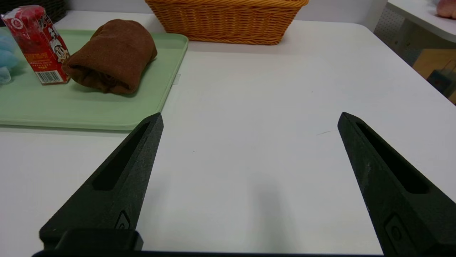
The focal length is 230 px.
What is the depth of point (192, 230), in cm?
18.2
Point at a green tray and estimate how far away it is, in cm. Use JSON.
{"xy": [67, 105], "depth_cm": 28.8}
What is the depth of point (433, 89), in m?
0.351
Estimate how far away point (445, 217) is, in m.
0.063
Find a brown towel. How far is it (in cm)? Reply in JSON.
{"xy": [105, 66], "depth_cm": 27.4}
